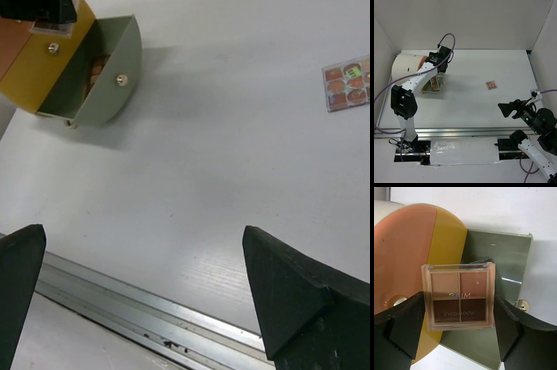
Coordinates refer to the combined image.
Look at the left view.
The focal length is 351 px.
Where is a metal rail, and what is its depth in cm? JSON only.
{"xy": [157, 320], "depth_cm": 45.2}
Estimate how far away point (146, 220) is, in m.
0.52
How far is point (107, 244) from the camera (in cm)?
53.9
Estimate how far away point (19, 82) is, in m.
0.59
